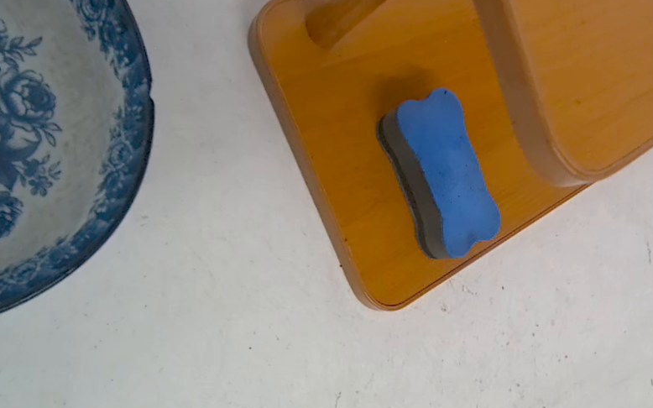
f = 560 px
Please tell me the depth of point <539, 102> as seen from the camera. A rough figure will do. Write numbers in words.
Thirteen centimetres.

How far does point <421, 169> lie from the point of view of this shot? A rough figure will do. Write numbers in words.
Twenty-five centimetres.

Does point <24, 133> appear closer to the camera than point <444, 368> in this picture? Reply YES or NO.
YES.

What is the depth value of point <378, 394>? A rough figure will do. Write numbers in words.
Twenty-six centimetres.

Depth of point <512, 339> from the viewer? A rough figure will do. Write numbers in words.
Thirty centimetres.

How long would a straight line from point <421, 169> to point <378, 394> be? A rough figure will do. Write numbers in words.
Ten centimetres.

